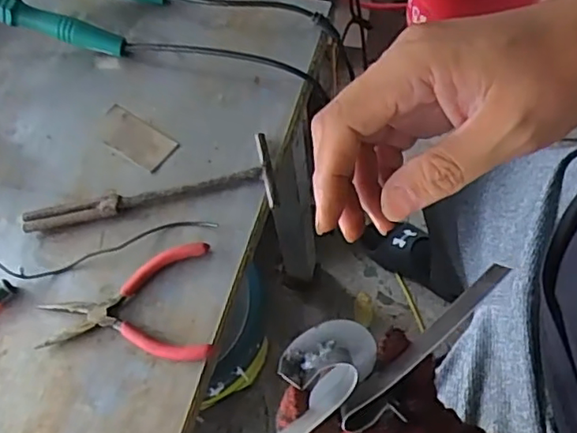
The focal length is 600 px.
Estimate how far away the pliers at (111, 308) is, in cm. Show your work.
Edge pixels: (37, 347), (212, 345)
Physical size across the view ≈ 14.7 cm
Size in the image = √((212 - 37)² + (347 - 345)²) = 175 px
Depth = focal length × physical size / size in the image = 600 × 14.7 / 175 = 50.4 cm
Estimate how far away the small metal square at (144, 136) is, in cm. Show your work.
Edge pixels: (104, 116), (171, 156)
Physical size across the view ≈ 7.5 cm
Size in the image = √((171 - 104)² + (156 - 116)²) = 78 px
Depth = focal length × physical size / size in the image = 600 × 7.5 / 78 = 57.7 cm
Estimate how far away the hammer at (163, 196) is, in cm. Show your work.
Edge pixels: (22, 216), (275, 190)
Physical size across the view ≈ 23.4 cm
Size in the image = √((275 - 22)² + (216 - 190)²) = 254 px
Depth = focal length × physical size / size in the image = 600 × 23.4 / 254 = 55.3 cm
